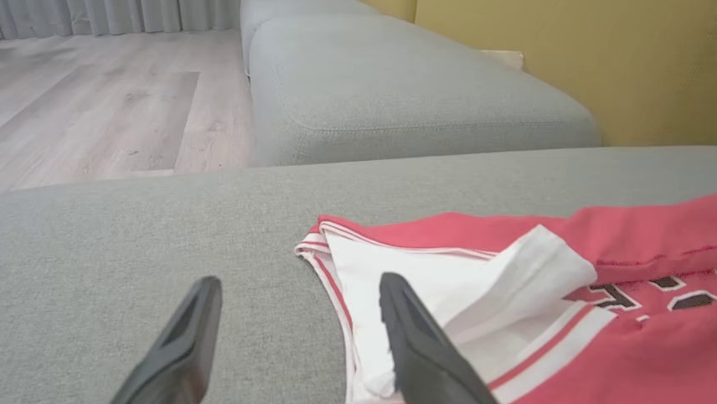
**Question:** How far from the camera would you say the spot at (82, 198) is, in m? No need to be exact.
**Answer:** 0.35

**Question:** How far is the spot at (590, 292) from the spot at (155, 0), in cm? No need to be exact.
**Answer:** 381

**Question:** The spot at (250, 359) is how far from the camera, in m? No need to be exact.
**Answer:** 0.20

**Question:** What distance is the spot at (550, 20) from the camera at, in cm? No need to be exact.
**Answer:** 94

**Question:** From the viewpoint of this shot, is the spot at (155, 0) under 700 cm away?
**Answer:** yep

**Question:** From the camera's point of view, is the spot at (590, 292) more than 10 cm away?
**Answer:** yep

